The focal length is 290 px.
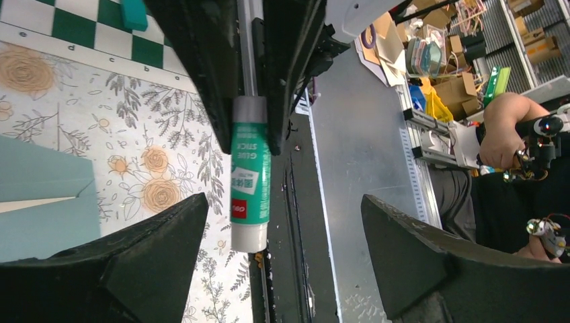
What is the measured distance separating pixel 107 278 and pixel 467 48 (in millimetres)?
3813

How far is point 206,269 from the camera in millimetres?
335

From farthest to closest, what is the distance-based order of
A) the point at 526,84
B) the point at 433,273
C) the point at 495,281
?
the point at 526,84 > the point at 433,273 > the point at 495,281

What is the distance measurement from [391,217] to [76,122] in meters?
0.32

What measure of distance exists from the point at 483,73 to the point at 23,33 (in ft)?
13.37

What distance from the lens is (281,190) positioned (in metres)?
0.44

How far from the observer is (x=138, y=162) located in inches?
12.49

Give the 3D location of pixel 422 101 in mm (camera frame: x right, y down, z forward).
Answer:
(1291, -600, 2729)

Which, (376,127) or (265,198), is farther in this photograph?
(376,127)

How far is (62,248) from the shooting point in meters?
0.26

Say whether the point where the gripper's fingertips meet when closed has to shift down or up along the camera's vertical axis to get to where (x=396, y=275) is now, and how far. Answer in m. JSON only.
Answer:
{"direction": "down", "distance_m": 0.019}

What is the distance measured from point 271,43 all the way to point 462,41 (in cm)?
376.9

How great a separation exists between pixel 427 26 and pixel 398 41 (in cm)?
246.1

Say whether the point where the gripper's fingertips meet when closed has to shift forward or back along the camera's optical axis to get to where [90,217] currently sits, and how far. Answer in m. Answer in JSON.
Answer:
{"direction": "forward", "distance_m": 0.125}

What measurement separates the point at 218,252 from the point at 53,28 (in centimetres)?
29.8

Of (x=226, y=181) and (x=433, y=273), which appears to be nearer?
(x=433, y=273)

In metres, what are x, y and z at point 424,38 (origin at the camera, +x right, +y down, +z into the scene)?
(1.309, -1.199, 2.716)

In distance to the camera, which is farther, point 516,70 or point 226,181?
point 516,70

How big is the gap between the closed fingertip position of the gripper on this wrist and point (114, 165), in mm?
235

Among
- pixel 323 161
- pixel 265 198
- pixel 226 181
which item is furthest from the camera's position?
pixel 323 161

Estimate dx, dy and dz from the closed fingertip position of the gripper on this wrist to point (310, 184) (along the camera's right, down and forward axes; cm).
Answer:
(4.2, 1.5, 33.0)

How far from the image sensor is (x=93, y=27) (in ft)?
1.06

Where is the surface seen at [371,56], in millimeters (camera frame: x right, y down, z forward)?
(222, -283, 753)

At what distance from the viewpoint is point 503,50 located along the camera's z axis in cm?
324.8

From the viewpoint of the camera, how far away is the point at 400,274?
95 millimetres

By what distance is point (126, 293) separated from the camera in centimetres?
7.3

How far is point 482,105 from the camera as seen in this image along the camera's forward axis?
9.416 feet
